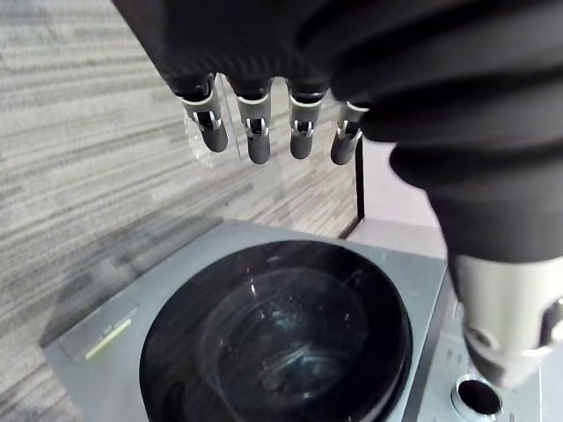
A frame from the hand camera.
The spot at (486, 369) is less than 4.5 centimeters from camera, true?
no
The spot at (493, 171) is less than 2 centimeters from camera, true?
no
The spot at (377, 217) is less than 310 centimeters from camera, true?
yes
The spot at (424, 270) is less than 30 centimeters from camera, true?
no
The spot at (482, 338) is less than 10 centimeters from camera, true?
yes
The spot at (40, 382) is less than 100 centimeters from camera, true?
yes
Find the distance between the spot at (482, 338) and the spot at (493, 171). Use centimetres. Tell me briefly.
About 4.9 centimeters apart.
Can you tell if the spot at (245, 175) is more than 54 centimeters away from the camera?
yes
